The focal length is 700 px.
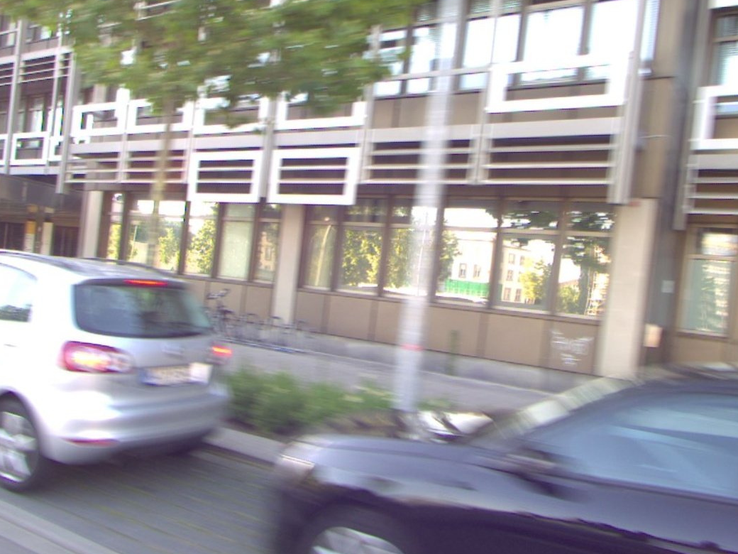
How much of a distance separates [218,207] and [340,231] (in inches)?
150

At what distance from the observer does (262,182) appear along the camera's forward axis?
15207 mm

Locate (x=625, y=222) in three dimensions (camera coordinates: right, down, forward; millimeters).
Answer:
(4372, -878, 12147)

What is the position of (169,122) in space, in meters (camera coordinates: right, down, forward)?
(-2.39, -1.77, 8.43)

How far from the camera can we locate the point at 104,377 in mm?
4682

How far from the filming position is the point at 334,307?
1531cm

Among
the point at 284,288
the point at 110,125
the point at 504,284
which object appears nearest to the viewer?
the point at 504,284

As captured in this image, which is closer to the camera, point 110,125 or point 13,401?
point 13,401

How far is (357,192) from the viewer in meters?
15.3

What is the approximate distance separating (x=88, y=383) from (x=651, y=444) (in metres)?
3.55

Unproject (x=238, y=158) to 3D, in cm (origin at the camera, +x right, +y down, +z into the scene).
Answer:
(-295, -254, 1585)

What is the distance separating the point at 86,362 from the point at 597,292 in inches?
390

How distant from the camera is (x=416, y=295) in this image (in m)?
5.97

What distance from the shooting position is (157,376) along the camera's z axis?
4951 mm

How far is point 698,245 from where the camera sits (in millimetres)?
14060

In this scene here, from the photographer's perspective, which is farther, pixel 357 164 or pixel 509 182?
pixel 357 164

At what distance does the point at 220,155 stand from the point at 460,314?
6.65 m

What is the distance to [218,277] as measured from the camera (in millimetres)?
17532

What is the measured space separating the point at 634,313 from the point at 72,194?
698 inches

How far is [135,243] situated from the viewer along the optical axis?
64.5 feet

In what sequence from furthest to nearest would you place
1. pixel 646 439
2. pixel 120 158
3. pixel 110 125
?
1. pixel 110 125
2. pixel 120 158
3. pixel 646 439

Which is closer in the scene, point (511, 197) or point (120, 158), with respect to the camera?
point (511, 197)

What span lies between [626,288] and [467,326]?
9.78 feet
